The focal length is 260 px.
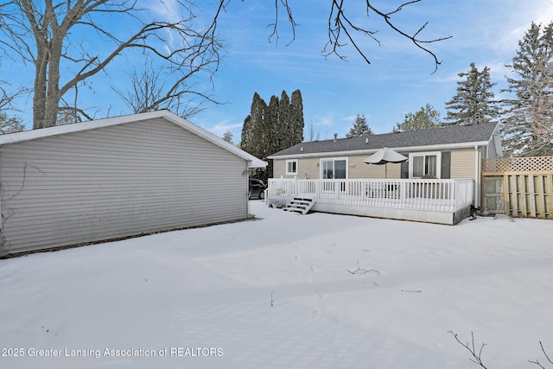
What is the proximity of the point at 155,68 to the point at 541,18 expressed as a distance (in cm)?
1703

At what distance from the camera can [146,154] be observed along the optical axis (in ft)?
22.9

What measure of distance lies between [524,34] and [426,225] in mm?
21833

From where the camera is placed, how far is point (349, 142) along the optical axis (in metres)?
14.8

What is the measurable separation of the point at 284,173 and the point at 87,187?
37.2 feet

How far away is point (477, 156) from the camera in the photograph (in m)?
9.84

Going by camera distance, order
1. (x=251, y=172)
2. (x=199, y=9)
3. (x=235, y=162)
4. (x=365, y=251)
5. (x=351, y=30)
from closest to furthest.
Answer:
(x=351, y=30)
(x=365, y=251)
(x=199, y=9)
(x=235, y=162)
(x=251, y=172)

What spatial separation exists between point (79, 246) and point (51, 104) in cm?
701

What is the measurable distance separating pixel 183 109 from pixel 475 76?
24.8 meters

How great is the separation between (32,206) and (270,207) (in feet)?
27.4

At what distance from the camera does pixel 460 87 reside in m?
23.2

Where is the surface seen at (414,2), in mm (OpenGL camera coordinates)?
(840, 1111, -1564)

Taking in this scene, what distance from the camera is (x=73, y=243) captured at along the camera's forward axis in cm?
579

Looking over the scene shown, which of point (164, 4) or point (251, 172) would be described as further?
point (251, 172)

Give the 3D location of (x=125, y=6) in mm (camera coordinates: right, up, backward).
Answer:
(-5455, 6440, -9289)

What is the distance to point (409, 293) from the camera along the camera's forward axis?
323 centimetres

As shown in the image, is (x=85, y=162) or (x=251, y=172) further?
(x=251, y=172)

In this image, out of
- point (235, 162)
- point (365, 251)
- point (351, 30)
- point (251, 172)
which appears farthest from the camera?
point (251, 172)

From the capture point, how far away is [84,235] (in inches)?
234

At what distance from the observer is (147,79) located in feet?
52.6

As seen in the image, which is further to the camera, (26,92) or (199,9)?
(26,92)

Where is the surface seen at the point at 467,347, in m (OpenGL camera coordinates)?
(1.62, -1.39, -2.18)

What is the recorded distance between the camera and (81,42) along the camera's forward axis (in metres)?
9.80
